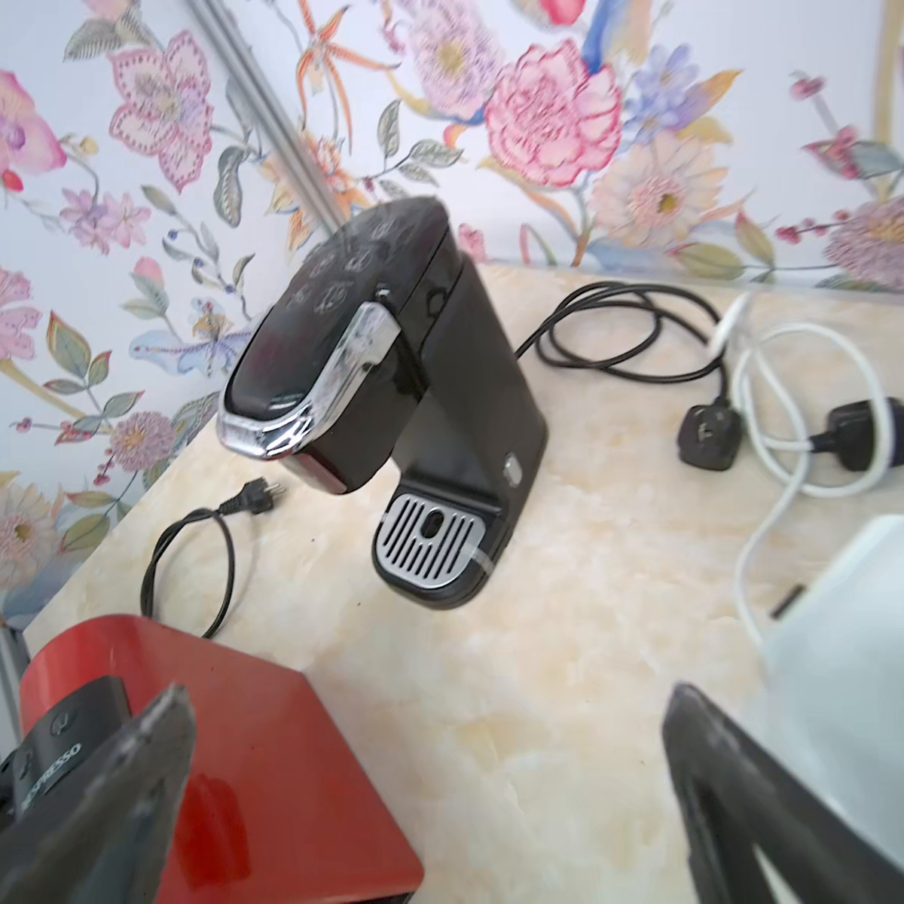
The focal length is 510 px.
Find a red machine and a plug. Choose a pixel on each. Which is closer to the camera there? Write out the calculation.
Red machine: pixel (286, 830), depth: about 26.4 cm
Plug: pixel (708, 441), depth: about 38.1 cm
Compare the depths: 26.4 < 38.1
Closer to the camera: red machine
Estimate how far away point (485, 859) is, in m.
0.315
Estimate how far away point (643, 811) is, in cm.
29.6
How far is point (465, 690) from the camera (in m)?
0.379
